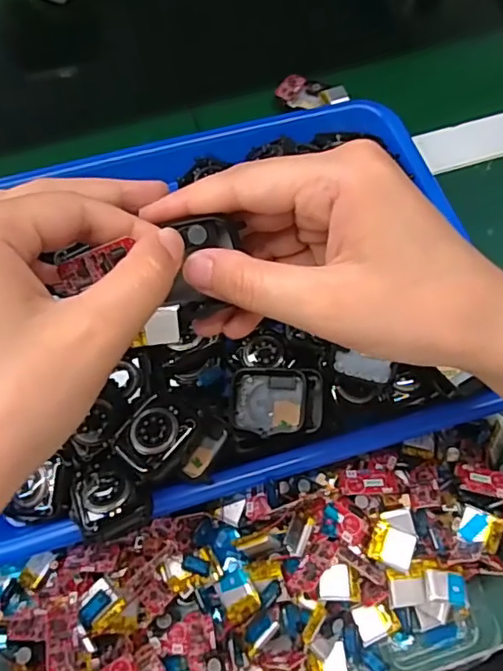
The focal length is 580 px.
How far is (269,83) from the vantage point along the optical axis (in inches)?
82.82

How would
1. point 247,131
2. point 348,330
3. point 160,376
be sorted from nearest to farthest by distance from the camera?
point 348,330, point 160,376, point 247,131

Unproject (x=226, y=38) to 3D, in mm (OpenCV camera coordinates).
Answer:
(-87, -1041, 2001)

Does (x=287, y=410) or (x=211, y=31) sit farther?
(x=211, y=31)

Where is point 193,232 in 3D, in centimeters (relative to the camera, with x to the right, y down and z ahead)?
(-2.1, -3.8, 20.9)

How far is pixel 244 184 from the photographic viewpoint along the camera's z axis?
0.650ft

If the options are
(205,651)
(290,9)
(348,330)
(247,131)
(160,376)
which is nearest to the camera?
(348,330)

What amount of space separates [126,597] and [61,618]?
0.031 meters

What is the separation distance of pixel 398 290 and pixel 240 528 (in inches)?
7.17

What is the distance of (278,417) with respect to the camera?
0.318m

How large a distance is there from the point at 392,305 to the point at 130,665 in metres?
0.223

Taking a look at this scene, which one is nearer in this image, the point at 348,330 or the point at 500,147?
the point at 348,330

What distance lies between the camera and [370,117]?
41.5 centimetres

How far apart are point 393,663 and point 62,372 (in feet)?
0.783

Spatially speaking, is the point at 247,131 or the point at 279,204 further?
the point at 247,131

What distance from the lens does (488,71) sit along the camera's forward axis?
36.49 inches

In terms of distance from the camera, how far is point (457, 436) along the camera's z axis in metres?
0.344

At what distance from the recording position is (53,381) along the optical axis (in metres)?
0.158

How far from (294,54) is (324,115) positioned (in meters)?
1.840

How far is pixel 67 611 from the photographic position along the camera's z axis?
28.2 centimetres

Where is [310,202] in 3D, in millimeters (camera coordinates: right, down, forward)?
(20, -45, 193)

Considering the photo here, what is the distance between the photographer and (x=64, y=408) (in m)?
0.163

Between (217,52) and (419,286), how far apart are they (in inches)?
82.57
